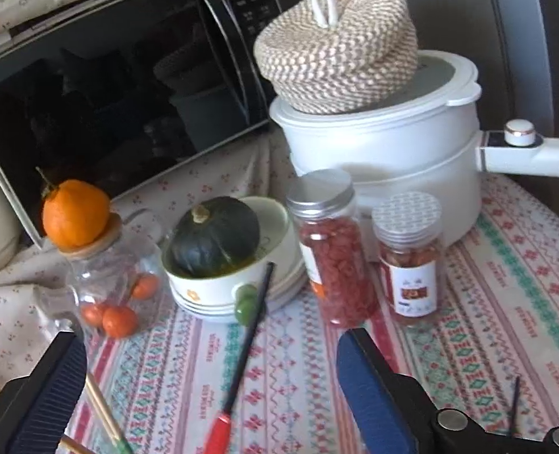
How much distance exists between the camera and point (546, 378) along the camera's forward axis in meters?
0.286

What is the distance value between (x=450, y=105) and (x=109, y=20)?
413mm

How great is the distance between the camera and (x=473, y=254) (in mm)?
440

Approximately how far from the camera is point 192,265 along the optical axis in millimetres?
436

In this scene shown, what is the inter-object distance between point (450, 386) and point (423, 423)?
284mm

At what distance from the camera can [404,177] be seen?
0.387 metres

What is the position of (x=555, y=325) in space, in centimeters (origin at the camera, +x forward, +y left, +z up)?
(32.4, -26.2, -9.0)

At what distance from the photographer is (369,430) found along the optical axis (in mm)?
92

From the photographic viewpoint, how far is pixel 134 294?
511mm

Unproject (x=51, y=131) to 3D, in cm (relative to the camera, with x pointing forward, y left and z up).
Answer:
(46.7, 28.6, 12.2)

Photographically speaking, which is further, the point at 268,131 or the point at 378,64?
the point at 268,131

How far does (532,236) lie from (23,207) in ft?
2.074

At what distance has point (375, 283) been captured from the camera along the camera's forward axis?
1.478 ft

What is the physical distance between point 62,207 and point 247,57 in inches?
13.14

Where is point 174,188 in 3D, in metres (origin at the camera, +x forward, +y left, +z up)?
(0.612, 0.156, 0.058)

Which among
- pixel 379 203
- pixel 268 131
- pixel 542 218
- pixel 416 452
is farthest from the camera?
pixel 268 131

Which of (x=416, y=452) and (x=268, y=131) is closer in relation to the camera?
(x=416, y=452)

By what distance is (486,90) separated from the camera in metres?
0.549

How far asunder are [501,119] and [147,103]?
510 mm

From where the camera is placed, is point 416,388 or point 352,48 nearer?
point 416,388

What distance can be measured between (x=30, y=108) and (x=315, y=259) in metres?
0.387

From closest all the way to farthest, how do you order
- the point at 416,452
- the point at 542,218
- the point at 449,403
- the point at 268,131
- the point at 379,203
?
the point at 416,452, the point at 449,403, the point at 379,203, the point at 542,218, the point at 268,131

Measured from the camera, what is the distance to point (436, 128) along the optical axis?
1.200 ft
